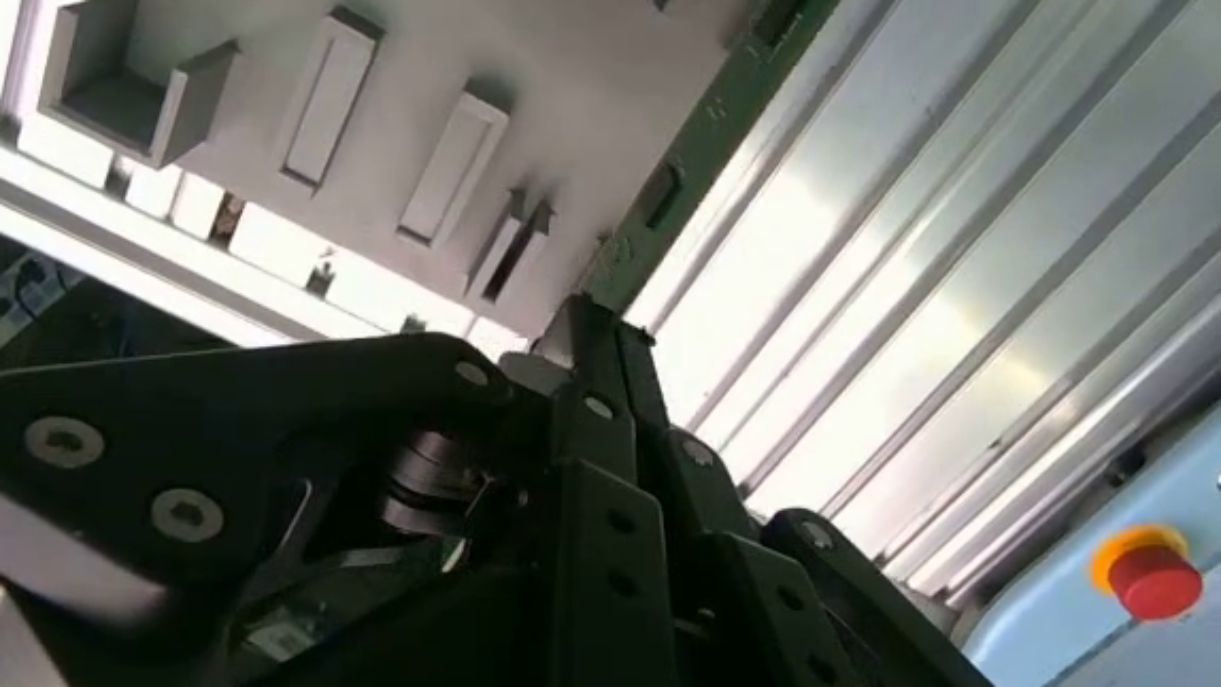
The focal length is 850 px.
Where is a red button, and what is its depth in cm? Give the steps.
Location: (1151, 577)
Edges: (1126, 609), (1179, 557)
Size in the image = sqrt((1179 - 1126)^2 + (609 - 557)^2) = 74 px
Actual size ≈ 2.8 cm
Depth = focal length * actual size / size in the image = 850 * 2.8 / 74 = 32.2 cm
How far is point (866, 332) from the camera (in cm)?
32.9
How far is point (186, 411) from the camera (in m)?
0.084
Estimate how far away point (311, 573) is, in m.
0.099
